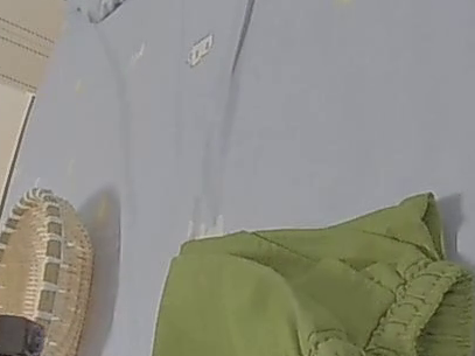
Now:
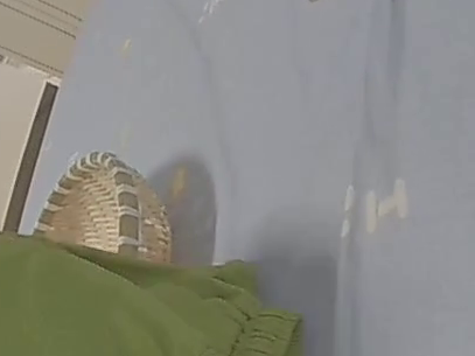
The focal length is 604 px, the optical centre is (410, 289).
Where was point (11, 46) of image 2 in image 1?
out of view
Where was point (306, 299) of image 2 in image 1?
hidden
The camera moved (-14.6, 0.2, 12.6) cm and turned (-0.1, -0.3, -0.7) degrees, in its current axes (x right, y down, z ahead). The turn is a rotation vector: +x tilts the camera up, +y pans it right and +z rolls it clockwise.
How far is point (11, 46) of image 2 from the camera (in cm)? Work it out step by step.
Match in image 1: out of view, so can't triangulate
Depth ≈ 191.0 cm
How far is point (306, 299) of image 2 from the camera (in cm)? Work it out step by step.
Match in image 1: hidden, so can't triangulate
Depth ≈ 38.2 cm
